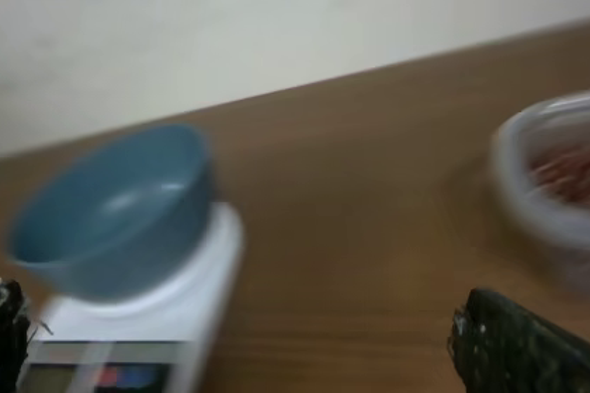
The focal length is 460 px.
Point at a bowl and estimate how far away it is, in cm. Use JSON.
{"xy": [134, 240], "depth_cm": 28.6}
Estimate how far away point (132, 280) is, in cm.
30.7
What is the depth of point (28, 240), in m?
0.355
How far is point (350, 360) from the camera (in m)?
0.269
